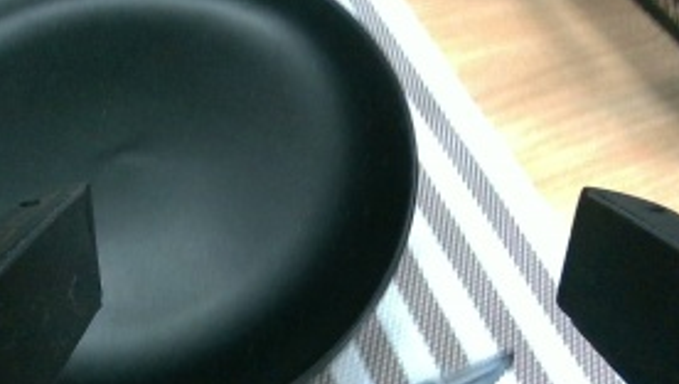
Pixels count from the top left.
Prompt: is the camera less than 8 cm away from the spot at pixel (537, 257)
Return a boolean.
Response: false

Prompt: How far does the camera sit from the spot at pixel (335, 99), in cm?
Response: Depth: 21.4 cm.

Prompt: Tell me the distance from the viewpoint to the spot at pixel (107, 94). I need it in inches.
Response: Approximately 8.0 in.

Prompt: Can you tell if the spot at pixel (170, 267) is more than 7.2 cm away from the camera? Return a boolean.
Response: true

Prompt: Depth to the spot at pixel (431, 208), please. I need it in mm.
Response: The depth is 210 mm.

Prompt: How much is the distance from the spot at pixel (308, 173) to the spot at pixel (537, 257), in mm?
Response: Around 90 mm, point to point.

